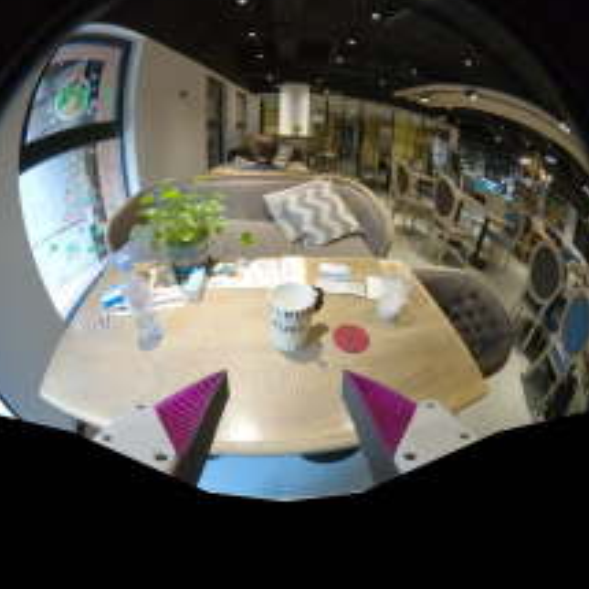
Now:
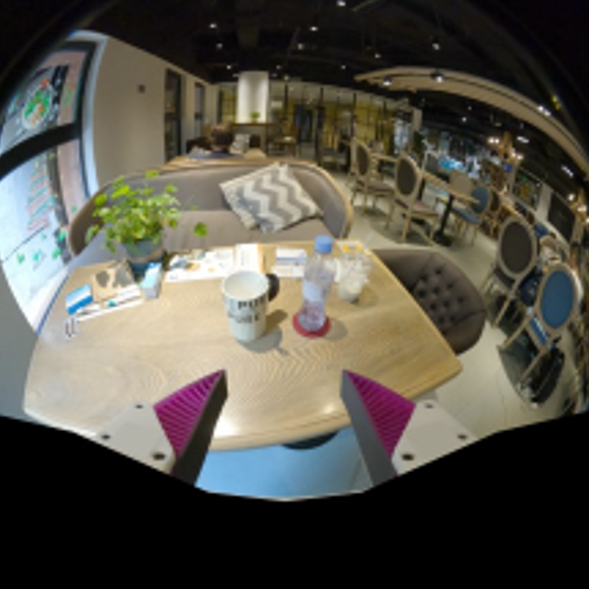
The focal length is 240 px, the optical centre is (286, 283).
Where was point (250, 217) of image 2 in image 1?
[293, 231]
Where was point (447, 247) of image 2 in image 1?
[481, 271]
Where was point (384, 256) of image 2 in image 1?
[423, 277]
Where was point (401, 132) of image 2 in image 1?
[439, 151]
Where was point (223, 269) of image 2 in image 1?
[267, 280]
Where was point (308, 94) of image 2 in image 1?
[348, 109]
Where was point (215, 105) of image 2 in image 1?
[256, 115]
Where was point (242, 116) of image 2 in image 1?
[284, 128]
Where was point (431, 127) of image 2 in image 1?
[467, 146]
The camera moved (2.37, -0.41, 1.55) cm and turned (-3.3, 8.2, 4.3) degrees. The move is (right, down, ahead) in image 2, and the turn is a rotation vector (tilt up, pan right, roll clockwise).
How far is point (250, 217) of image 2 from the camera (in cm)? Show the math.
Match in image 1: (293, 231)
Lens distortion: small
With the camera's turn undone = (293, 231) rotated by (3.3, -8.2, -4.3) degrees = (254, 217)
Shift in x = 254 - 250 = 4 px, too small to triangulate
Depth by eye ≈ 141.8 cm
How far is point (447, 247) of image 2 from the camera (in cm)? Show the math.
Match in image 1: (481, 271)
Lens distortion: too large to triangulate
Depth by eye ≈ 266.4 cm
